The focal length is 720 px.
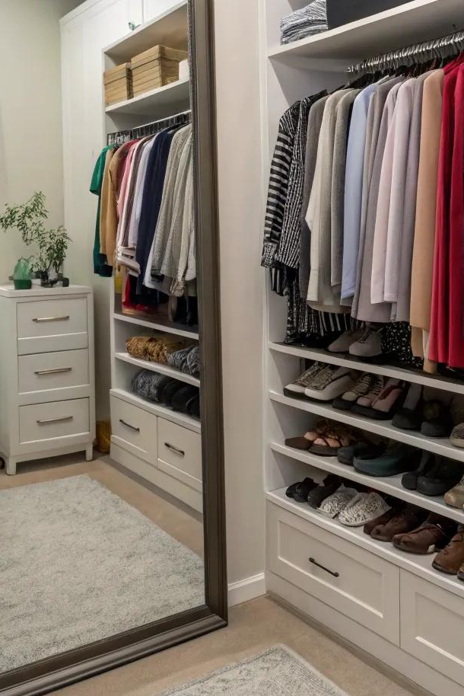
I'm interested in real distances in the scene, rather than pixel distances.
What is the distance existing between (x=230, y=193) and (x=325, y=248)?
18.2 inches

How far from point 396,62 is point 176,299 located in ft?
3.47

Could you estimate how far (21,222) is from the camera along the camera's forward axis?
2078 millimetres

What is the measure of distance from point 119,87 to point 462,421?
4.88ft

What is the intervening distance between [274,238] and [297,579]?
1.17 metres

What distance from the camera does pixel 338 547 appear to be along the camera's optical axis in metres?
2.37

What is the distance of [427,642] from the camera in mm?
2099

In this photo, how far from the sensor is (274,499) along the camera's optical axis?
8.64 ft

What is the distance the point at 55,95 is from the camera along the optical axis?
2074 millimetres

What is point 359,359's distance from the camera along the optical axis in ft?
7.57

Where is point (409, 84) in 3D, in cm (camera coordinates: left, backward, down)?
(-48, -186, -71)

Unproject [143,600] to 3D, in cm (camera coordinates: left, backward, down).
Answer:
(28, -242, 79)

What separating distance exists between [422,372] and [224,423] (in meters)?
0.77

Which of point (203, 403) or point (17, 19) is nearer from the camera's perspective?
point (17, 19)

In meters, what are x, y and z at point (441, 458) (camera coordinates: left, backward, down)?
(-0.67, -2.31, 0.34)

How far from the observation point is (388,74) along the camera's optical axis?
2214mm

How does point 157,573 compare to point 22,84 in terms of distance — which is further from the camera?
point 157,573

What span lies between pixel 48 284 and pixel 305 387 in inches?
37.2

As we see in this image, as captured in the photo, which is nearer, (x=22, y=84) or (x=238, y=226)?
(x=22, y=84)

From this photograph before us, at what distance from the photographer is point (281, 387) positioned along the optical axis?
264 centimetres

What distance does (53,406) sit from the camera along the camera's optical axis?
222 cm
